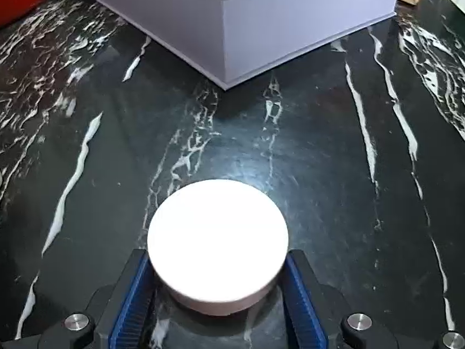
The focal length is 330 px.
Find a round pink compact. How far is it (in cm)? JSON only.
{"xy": [217, 238], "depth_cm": 11.2}
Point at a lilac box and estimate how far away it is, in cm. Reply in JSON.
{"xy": [279, 17], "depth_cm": 18.4}
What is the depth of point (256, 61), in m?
0.196
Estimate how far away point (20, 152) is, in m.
0.174
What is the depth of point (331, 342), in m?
0.068
